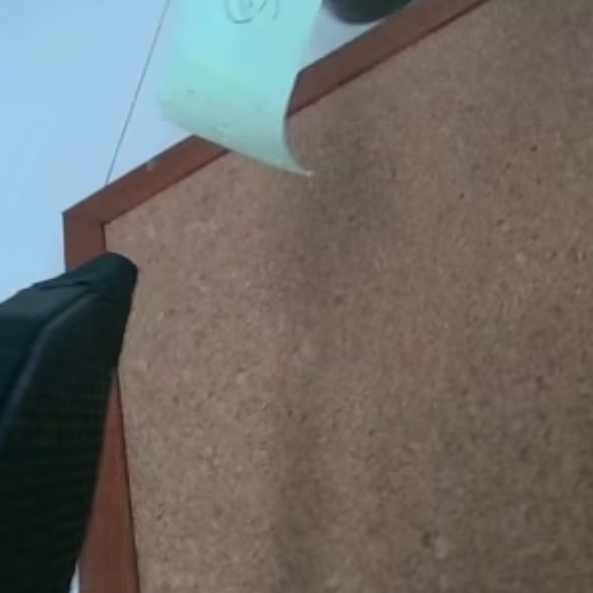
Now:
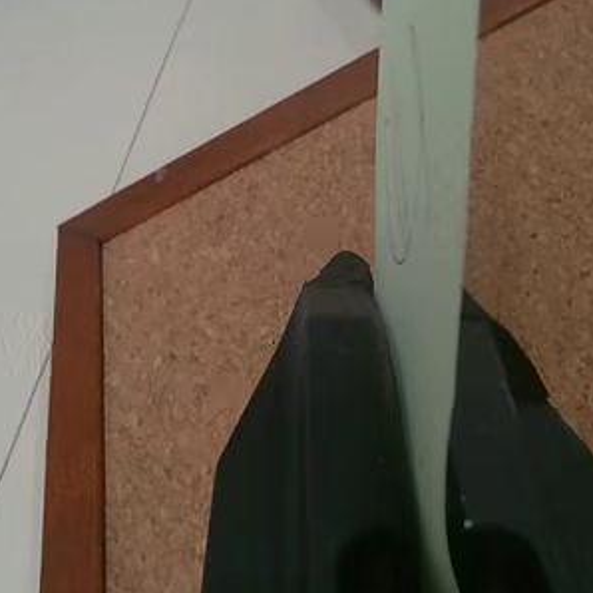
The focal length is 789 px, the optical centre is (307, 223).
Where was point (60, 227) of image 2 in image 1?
[65, 214]
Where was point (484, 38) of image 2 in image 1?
[416, 43]
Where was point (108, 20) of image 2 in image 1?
[89, 33]
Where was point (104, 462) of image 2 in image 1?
[120, 398]
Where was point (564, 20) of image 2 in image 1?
[483, 25]
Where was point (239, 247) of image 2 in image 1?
[224, 220]
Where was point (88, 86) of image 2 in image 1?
[76, 92]
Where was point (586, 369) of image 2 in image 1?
[501, 291]
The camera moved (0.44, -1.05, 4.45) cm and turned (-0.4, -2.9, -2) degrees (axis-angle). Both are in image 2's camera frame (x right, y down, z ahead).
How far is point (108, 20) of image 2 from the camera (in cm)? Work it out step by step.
In image 1: (89, 33)
Lens distortion: small
Without the rotation = (89, 33) rotated by (0.4, 2.9, 2) degrees = (138, 23)
Shift in x = 138 - 108 = 30 px
Pixels from centre = 138 - 307 = -169 px
Depth = (focal length · move right - pixels from centre · move ahead) / shift = (789 · 0.44 - (-169) · 4.45) / 30 = (347.16 - (-752.05)) / 30 = 1099.21 / 30 = 36.6 cm
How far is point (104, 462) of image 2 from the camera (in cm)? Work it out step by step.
In image 1: (120, 398)
Lens distortion: small
Without the rotation = (120, 398) rotated by (0.4, 2.9, 2) degrees = (156, 385)
Shift in y = 385 - 462 = -77 px
Pixels from centre = 385 - 223 = 162 px
Depth = (focal length · move down - pixels from centre · move ahead) / shift = (789 · (-1.05) - 162 · 4.45) / (-77) = (-828.45 - 720.9) / (-77) = -1549.35 / (-77) = 20.1 cm
